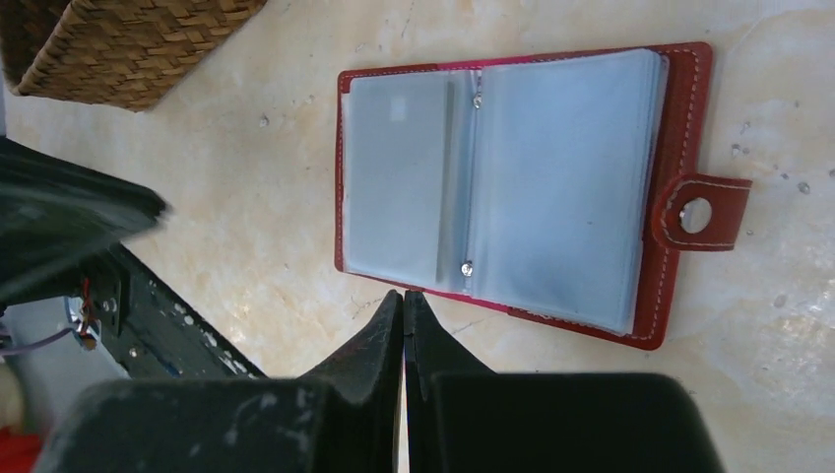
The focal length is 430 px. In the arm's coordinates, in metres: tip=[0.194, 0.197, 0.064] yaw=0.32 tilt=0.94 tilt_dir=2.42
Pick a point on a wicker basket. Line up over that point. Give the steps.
Wicker basket: at (94, 51)
Going straight down, the gripper lands at: (466, 278)
Gap right in the image ≈ -0.215 m
Gap up in the image ≈ 0.120 m
Image right, in the arm's axes = (cos(yaw), sin(yaw)) = (cos(0.32), sin(0.32)) = (0.949, 0.315)
Image up, in the arm's axes = (-sin(yaw), cos(yaw)) = (-0.315, 0.949)
Move = gap right × image right + gap up × image up = -0.215 × (0.949, 0.315) + 0.120 × (-0.315, 0.949) = (-0.242, 0.046) m
New position = tip + move = (0.194, 0.197) + (-0.242, 0.046) = (-0.048, 0.243) m
Length of the move = √((-0.242)² + 0.046²) = 0.246 m
Lined up to begin with (within 0.02 m)? 0.246 ≥ 0.02, so no
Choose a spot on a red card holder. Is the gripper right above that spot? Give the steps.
Red card holder: at (723, 191)
Going straight down, the gripper lands at: (466, 278)
Gap right in the image ≈ 0.089 m
Gap up in the image ≈ 0.038 m
Image right, in the arm's axes = (cos(yaw), sin(yaw)) = (cos(0.32), sin(0.32)) = (0.949, 0.315)
Image up, in the arm's axes = (-sin(yaw), cos(yaw)) = (-0.315, 0.949)
Move = gap right × image right + gap up × image up = 0.089 × (0.949, 0.315) + 0.038 × (-0.315, 0.949) = (0.072, 0.064) m
New position = tip + move = (0.194, 0.197) + (0.072, 0.064) = (0.266, 0.261) m
Length of the move = √(0.072² + 0.064²) = 0.096 m
Lined up (within 0.02 m)? 0.096 ≥ 0.02, so no
